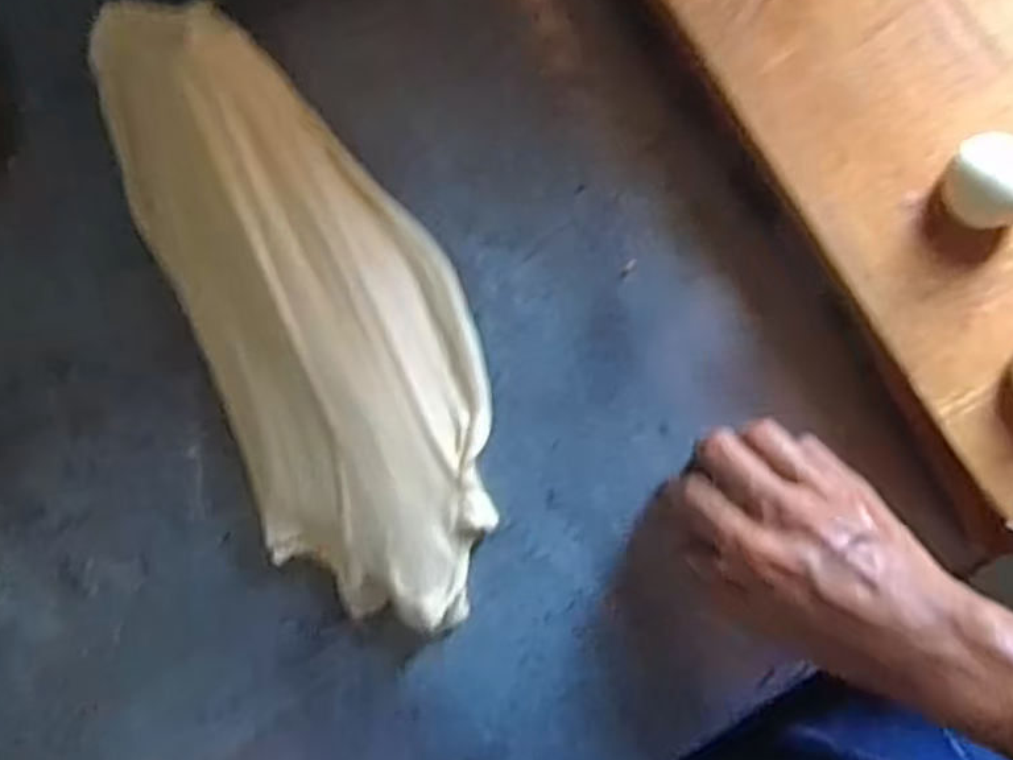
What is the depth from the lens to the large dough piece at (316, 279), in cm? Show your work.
Edges: (184, 3), (444, 635)
Physical size across the line of sight: about 36.3 cm
Size in pixels = sqrt((444 - 184)^2 + (635 - 3)^2) = 683 px
Focal length: about 950 px
Distance from the camera = focal length * physical size / size in pixels = 950 * 36.3 / 683 = 50.5 cm
